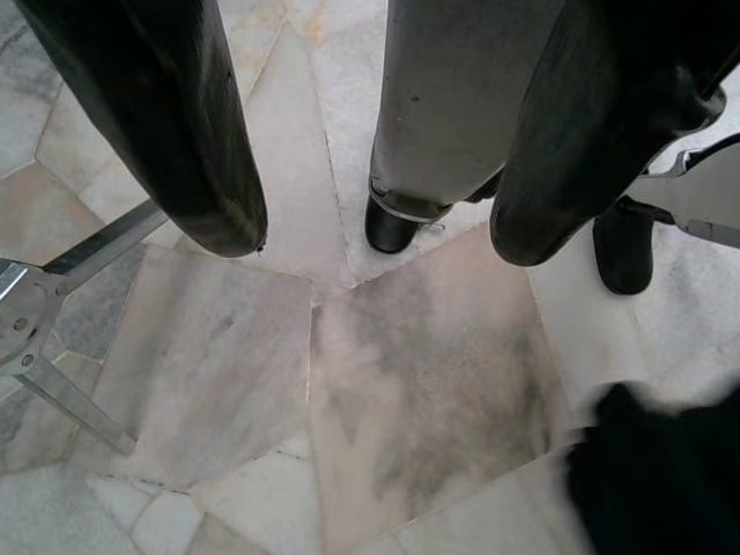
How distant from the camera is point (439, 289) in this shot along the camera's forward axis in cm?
60.2

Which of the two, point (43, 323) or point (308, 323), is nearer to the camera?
point (43, 323)

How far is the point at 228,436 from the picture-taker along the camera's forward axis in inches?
23.71

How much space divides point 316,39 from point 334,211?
0.759 feet

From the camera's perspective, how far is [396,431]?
60.5 cm

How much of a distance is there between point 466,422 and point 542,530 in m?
0.18

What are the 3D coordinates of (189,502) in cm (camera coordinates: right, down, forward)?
(-24.2, 30.0, 60.6)

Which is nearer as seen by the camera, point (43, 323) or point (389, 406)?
point (43, 323)

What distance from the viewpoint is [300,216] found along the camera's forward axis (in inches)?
23.62

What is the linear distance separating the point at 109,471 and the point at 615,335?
2.235 feet

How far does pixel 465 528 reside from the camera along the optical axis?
1.998ft

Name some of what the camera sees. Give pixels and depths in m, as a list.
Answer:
- marble floor (405,394): 0.605 m

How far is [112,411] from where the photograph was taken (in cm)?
60.0

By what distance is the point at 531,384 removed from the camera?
23.86 inches

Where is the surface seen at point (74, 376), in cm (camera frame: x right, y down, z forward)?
(-38.7, 13.4, 59.9)

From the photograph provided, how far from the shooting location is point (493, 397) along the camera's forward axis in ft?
1.99

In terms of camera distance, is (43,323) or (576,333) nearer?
(43,323)
